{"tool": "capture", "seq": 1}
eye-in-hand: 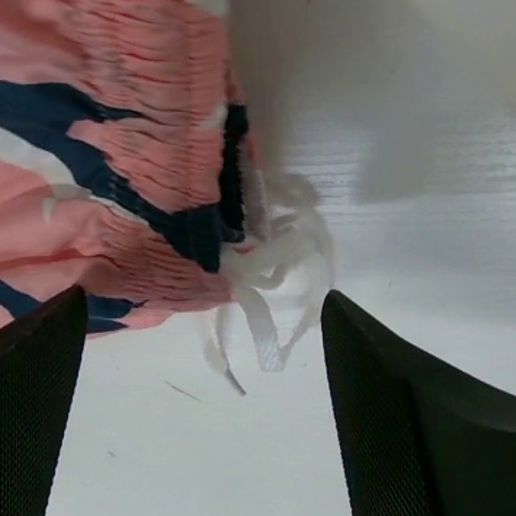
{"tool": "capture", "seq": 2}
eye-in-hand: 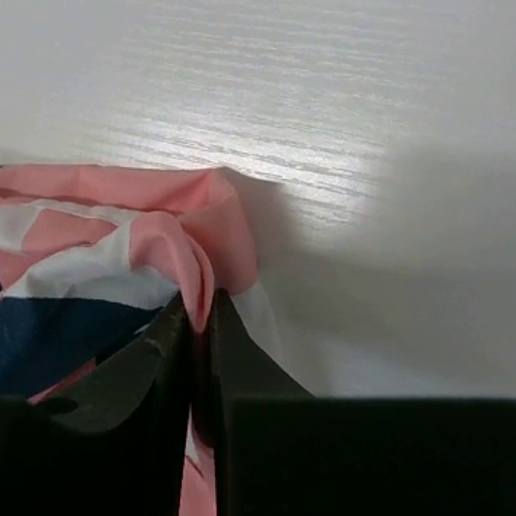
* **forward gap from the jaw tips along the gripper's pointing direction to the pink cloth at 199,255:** 0.2 inches
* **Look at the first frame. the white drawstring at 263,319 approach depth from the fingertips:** 1.0 inches
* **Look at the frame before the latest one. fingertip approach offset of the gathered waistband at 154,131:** 0.6 inches
